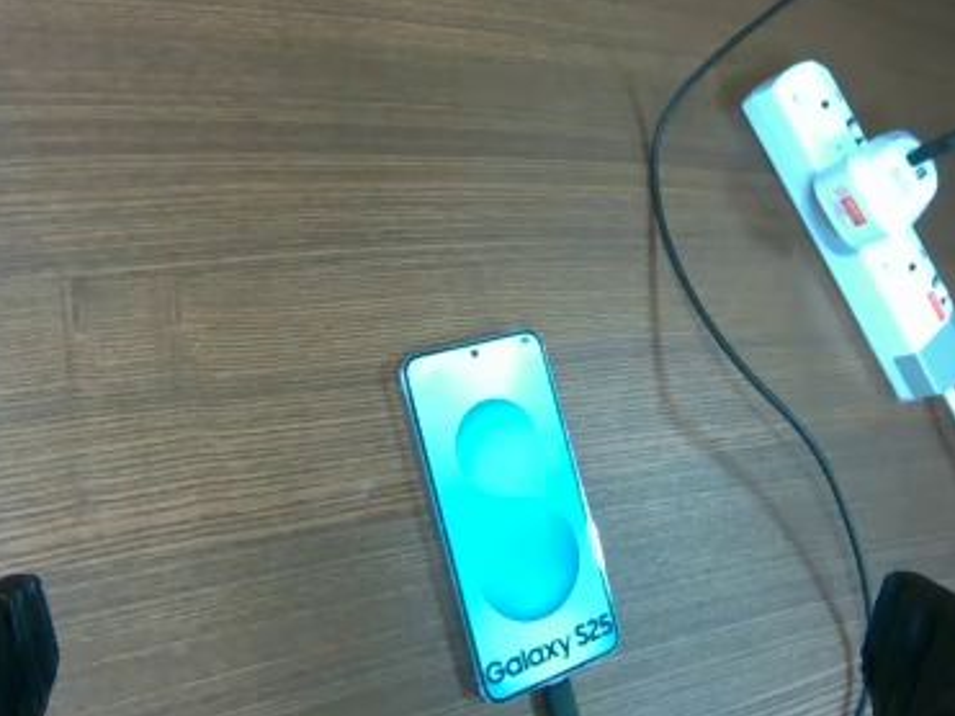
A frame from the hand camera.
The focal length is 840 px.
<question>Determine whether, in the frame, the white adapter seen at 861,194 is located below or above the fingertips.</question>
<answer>above</answer>
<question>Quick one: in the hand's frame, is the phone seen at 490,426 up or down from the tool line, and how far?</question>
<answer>down: 125 mm</answer>
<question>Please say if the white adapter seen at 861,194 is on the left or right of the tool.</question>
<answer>right</answer>
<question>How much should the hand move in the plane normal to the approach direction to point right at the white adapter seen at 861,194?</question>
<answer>right: 209 mm, down: 59 mm</answer>
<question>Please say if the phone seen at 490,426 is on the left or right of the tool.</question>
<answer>right</answer>
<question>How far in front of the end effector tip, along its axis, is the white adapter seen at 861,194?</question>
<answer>354 mm</answer>
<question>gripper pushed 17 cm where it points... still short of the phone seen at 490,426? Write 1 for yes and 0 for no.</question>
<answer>1</answer>
